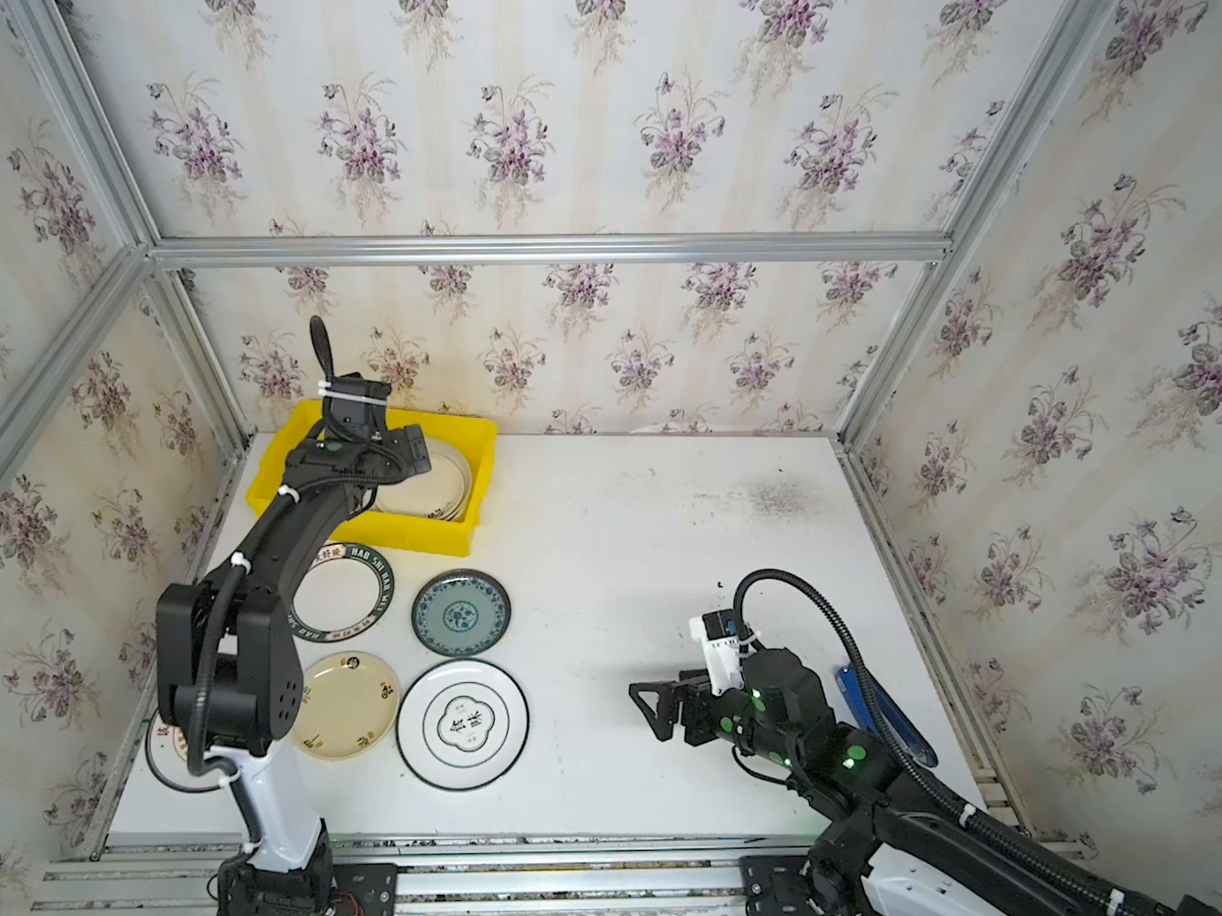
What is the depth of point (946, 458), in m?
1.040
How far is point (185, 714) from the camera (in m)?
0.496
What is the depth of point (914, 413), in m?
1.122
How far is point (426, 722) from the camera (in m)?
0.874
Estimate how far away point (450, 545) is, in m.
1.055
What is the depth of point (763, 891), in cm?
74.4
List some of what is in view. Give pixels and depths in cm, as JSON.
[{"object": "aluminium rail base", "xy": [555, 908], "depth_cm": 74.0}]
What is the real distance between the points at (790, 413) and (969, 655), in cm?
52.3
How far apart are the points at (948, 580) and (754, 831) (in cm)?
53.4
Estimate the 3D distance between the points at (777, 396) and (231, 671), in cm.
107.4
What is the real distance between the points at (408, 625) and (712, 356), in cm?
71.4
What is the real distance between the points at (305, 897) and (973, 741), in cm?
87.5
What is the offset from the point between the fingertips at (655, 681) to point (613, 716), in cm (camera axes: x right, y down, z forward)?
-4.6, 6.2, 5.2
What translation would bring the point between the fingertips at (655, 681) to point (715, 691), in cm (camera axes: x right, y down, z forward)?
4.9, -1.5, -9.1
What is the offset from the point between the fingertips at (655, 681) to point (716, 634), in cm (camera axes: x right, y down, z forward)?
5.1, -7.8, -9.0
